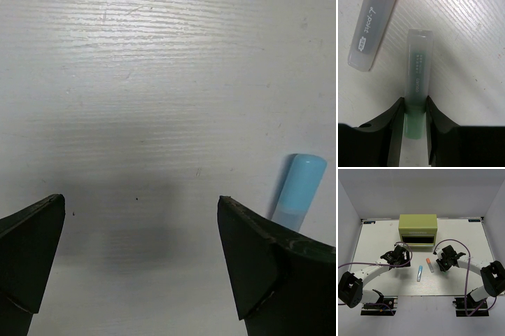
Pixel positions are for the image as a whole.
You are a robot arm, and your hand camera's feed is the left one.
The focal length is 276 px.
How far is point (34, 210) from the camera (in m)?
0.117
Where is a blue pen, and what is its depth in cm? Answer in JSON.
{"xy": [300, 190], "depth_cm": 20.1}
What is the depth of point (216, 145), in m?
0.200
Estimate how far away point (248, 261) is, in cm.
10.1
